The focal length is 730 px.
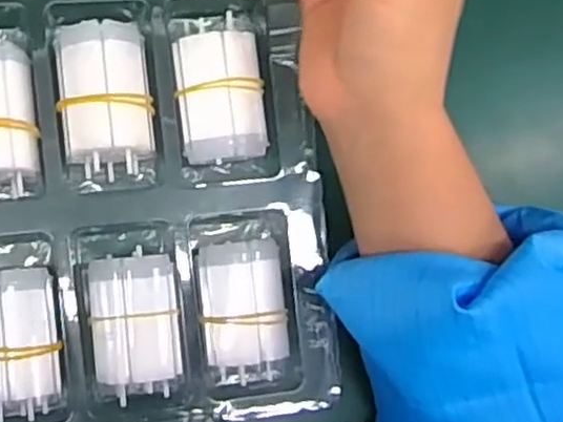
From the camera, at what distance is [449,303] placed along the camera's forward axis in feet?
0.895

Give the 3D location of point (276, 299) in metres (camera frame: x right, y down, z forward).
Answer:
(-0.002, 0.040, 0.327)

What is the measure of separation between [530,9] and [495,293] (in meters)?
0.472

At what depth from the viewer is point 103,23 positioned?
310mm

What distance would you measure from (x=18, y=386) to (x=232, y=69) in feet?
0.543

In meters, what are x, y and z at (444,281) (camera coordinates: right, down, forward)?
(0.061, 0.027, 0.277)

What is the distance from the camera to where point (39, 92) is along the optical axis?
314 mm

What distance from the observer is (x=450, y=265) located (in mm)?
289

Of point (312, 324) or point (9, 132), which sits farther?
point (312, 324)

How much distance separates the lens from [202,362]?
32.0 cm

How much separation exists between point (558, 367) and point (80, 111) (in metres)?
0.224

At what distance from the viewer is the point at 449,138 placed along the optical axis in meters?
0.297

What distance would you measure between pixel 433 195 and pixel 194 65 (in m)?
0.117

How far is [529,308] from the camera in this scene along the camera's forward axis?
0.284 m

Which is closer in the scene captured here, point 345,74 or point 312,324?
point 345,74

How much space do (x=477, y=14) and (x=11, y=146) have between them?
0.530m

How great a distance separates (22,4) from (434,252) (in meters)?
0.218

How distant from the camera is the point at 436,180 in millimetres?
294

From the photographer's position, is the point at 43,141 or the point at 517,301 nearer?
the point at 517,301

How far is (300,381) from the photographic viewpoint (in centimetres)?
33.0

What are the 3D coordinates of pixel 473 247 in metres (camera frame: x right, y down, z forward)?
(0.078, 0.015, 0.307)
